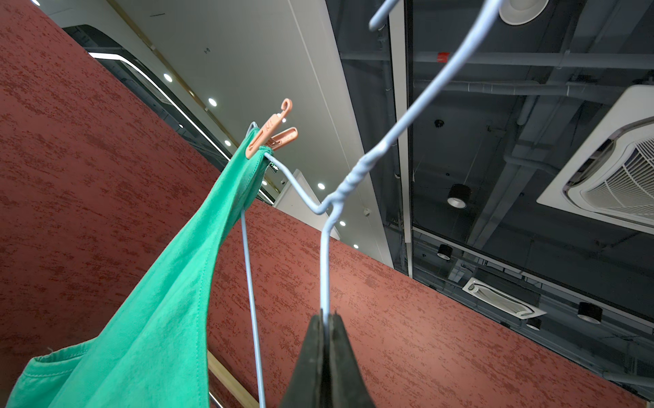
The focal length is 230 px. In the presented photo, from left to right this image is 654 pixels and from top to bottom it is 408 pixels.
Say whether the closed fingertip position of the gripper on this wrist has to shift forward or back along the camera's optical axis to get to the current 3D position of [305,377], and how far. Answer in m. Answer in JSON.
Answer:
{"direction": "back", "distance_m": 0.031}

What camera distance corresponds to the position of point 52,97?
0.51m

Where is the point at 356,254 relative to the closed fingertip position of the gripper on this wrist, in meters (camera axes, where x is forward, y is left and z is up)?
(0.614, -0.102, -0.107)

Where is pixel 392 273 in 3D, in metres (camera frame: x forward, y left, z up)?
(0.650, -0.199, -0.196)

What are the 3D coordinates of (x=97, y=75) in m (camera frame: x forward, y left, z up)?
(0.553, 0.546, 0.281)

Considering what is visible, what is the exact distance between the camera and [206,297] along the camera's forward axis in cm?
10.0

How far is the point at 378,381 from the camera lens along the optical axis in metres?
0.55

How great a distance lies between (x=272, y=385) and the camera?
618 mm

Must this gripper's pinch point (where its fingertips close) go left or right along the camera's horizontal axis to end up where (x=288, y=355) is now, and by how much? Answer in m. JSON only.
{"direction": "left", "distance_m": 0.097}

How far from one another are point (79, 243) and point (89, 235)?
0.03 meters

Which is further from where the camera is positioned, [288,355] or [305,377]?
[288,355]

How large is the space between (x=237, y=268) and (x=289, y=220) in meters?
0.24

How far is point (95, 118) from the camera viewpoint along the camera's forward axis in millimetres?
571

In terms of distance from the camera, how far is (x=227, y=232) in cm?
13.0

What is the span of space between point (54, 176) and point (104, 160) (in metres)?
0.10

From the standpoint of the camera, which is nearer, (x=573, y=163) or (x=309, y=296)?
(x=309, y=296)

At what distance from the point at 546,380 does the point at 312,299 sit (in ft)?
1.77

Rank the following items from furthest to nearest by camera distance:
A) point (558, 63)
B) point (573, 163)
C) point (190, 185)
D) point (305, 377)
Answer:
point (573, 163)
point (558, 63)
point (190, 185)
point (305, 377)

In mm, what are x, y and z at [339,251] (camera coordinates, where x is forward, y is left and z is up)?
(731, -51, -153)

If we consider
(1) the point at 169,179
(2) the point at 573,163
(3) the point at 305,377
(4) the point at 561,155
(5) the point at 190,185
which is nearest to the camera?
(3) the point at 305,377

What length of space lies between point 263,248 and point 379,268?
1.360ft

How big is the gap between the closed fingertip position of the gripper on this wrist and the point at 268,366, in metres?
0.69

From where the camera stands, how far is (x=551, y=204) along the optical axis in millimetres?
1645

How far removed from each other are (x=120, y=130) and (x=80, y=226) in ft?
0.86

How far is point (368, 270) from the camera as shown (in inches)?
26.57

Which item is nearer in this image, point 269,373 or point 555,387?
point 555,387

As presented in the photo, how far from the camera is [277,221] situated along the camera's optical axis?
2.847 feet
